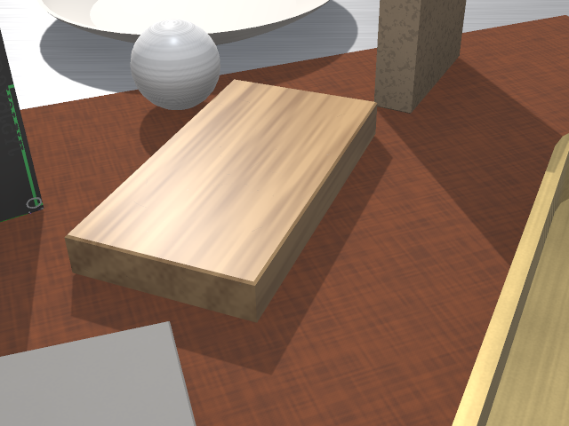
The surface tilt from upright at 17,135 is 0 degrees.
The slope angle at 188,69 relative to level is 76 degrees.
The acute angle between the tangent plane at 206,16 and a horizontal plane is 0 degrees.
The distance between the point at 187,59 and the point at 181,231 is 11.1 centimetres.
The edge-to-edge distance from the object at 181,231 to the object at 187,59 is 0.7 centimetres.
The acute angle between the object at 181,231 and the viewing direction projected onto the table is 23 degrees.
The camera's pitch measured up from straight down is 55 degrees.
